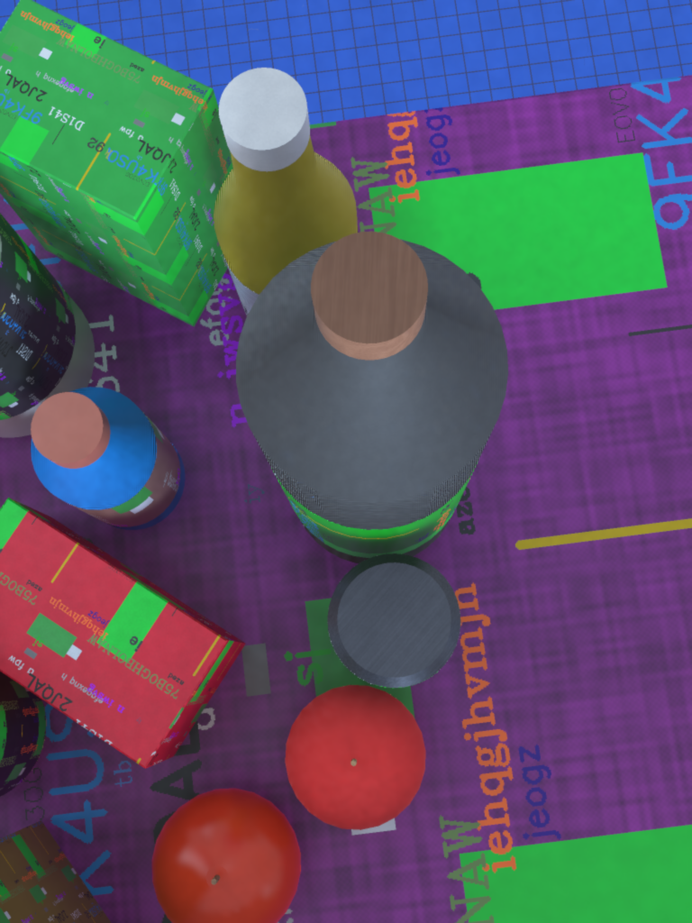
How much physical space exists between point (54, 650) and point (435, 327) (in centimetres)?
27.8

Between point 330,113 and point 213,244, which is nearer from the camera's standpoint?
point 213,244

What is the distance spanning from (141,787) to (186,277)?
0.255 metres

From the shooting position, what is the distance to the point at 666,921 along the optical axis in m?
0.559

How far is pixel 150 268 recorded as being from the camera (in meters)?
0.540

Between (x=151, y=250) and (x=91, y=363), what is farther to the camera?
(x=91, y=363)

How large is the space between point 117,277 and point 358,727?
26.0 cm

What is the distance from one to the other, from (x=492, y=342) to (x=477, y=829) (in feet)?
0.992

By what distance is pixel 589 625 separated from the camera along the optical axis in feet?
1.918

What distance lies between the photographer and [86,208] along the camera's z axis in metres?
0.495

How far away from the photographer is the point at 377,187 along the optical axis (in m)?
0.629

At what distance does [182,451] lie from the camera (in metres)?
0.607

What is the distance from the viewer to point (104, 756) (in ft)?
1.904

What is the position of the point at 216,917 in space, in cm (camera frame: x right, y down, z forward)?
(-5.7, 20.0, 50.8)

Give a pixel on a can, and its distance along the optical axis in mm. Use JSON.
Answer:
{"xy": [394, 620], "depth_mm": 455}

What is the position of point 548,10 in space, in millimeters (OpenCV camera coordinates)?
(252, -561, 1435)

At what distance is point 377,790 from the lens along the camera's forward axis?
1.697 ft

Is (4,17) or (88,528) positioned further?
(4,17)
